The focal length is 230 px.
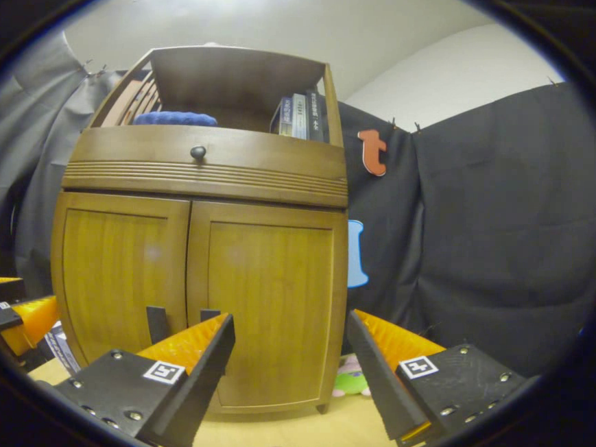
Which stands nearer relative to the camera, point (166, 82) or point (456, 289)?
point (166, 82)

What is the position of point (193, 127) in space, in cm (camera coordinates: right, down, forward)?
(-18.6, -19.7, 33.1)

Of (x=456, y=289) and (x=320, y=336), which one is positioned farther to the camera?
(x=456, y=289)

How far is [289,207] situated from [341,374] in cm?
60.5

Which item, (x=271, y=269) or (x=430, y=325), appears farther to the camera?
(x=430, y=325)

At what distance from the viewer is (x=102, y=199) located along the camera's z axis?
248 mm

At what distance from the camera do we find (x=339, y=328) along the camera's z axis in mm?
365

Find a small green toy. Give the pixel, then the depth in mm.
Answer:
(352, 382), 472 mm

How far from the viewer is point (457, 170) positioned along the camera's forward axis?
35.72 inches

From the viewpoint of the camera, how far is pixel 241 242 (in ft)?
1.081

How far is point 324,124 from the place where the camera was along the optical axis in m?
0.511

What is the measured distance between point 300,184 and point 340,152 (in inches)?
5.38

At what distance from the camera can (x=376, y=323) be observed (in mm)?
124

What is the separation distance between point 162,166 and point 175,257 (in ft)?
0.549

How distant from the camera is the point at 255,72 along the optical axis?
57.5cm

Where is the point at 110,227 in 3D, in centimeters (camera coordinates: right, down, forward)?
(-29.1, 0.8, 25.3)

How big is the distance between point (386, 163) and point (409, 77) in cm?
128.6

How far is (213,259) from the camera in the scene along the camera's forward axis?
1.020 feet
